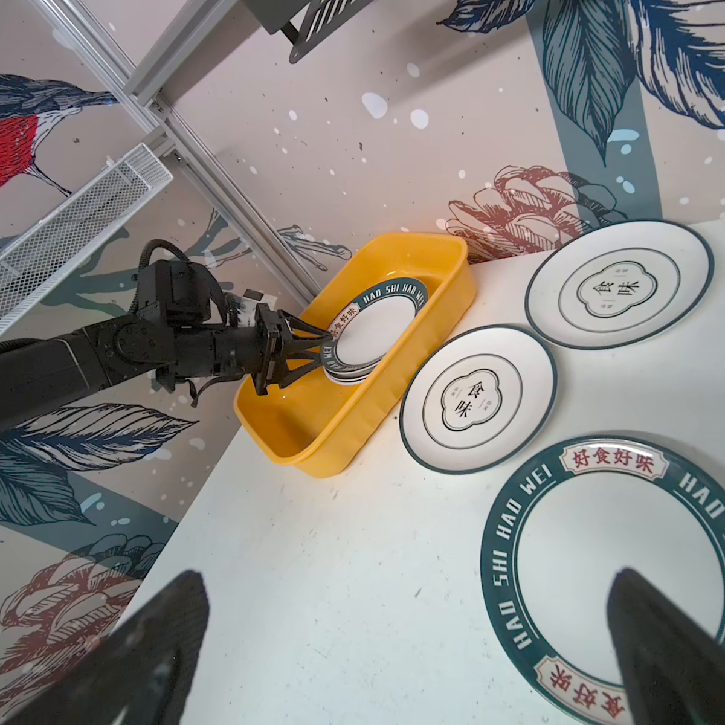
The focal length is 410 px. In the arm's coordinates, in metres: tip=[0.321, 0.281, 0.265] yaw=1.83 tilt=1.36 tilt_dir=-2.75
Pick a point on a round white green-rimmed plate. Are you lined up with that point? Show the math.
Round white green-rimmed plate: at (625, 280)
Going straight down, the gripper lands: below the picture
Offset right in the picture ≈ 0.138 m
Offset up in the picture ≈ 0.338 m
Picture right, in the arm's axes = (cos(yaw), sin(yaw)) = (cos(1.83), sin(1.83)) = (-0.256, 0.967)
Picture up, in the arm's axes = (-sin(yaw), cos(yaw)) = (-0.967, -0.256)
Move = offset right × picture right + offset up × picture up = 0.138 × (-0.256, 0.967) + 0.338 × (-0.967, -0.256) = (-0.362, 0.047) m
Target = tip + move = (0.321, 0.281) + (-0.362, 0.047) = (-0.041, 0.328) m
Distance to move = √((-0.362)² + 0.047²) = 0.365 m
Lined up (within 0.02 m)? 0.365 ≥ 0.02, so no
